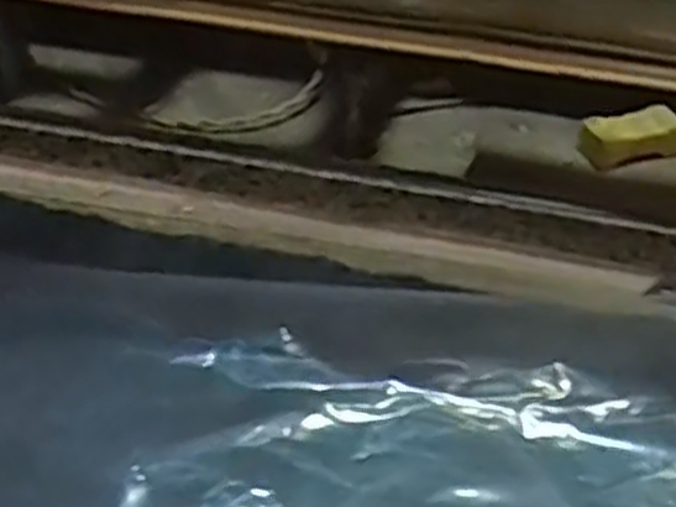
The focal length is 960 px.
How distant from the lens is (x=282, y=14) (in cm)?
40.8

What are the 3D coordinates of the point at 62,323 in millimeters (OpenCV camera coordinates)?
(-115, 29, 407)

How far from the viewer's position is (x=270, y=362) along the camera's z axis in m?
0.397

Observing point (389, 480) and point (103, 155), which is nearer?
point (389, 480)

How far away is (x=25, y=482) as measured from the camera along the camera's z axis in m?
0.364

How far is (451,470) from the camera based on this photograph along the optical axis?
359 millimetres

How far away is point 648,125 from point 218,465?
27.2 cm

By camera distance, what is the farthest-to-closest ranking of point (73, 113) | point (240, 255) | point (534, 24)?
point (73, 113), point (240, 255), point (534, 24)

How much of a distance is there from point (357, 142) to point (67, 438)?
0.694 feet

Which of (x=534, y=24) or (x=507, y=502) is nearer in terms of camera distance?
(x=507, y=502)

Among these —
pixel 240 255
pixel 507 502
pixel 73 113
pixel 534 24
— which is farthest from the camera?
pixel 73 113

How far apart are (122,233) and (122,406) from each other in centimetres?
10.4

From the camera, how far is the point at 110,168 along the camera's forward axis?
19.49 inches

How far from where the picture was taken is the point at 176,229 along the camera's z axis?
0.470m

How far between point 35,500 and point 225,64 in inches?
11.81

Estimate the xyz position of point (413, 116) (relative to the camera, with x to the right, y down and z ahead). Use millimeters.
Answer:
(43, -78, 548)

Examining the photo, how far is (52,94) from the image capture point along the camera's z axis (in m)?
0.547

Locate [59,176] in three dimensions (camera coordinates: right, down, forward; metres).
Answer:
(-0.143, -0.040, 0.500)

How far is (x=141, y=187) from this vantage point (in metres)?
0.494

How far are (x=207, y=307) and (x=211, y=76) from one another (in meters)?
0.213

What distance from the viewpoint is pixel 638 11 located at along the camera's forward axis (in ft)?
1.272

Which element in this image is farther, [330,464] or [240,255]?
[240,255]
